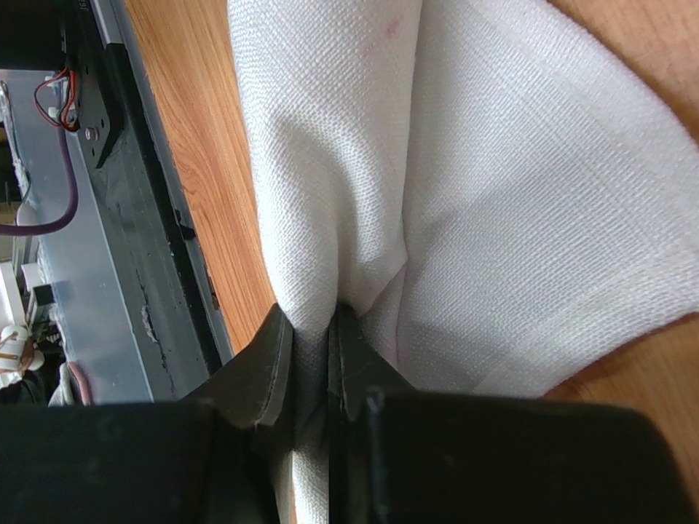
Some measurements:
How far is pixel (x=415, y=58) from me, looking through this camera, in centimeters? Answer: ~11.7 centimeters.
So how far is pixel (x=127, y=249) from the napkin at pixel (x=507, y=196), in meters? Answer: ~0.295 meters.
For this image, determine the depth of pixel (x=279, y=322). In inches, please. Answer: ~4.7 inches.
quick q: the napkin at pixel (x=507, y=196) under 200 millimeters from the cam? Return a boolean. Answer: True
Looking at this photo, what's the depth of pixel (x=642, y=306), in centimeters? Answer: ~9.4 centimeters.
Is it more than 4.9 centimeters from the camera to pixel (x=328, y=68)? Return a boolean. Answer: True
